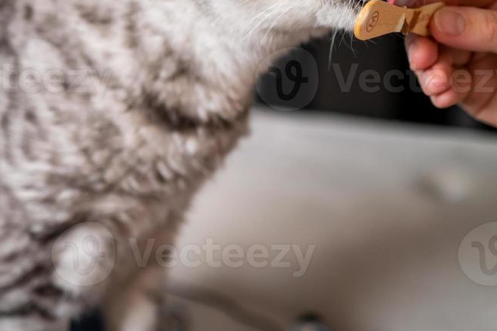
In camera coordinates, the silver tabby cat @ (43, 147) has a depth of forty-four centimetres.
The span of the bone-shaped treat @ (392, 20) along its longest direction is four centimetres.
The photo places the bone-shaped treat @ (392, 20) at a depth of thirty-seven centimetres.
